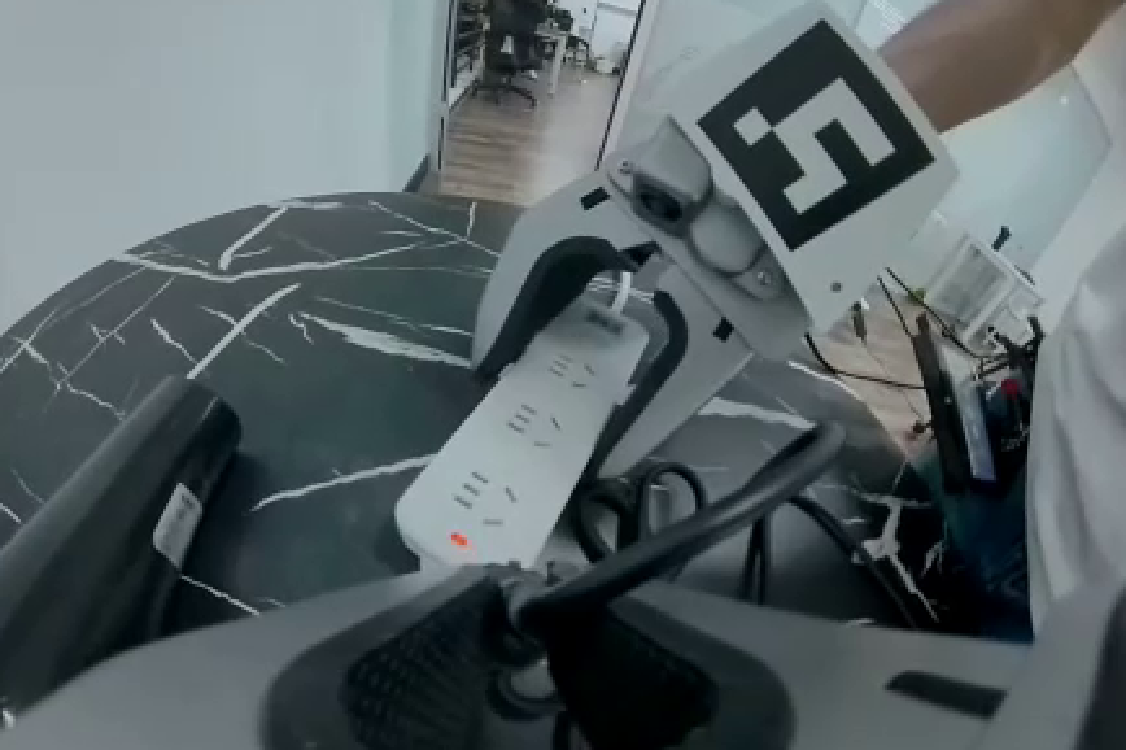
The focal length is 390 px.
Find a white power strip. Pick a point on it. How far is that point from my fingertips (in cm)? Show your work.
Where the fingertips would meet: at (544, 558), depth: about 11.0 cm
White power strip: at (489, 502), depth: about 14.6 cm
Forward = object depth - fingertip depth = 14.6 - 11.0 = 3.6 cm
Right of the fingertips: about -1.9 cm
Down from the fingertips: about -0.6 cm
Distance = sqrt(forward^2 + right^2 + down^2) = sqrt(3.6^2 + (-1.9)^2 + (-0.6)^2) = 4.1 cm
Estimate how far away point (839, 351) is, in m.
1.777
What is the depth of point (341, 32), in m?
0.718
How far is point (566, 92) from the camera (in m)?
3.493
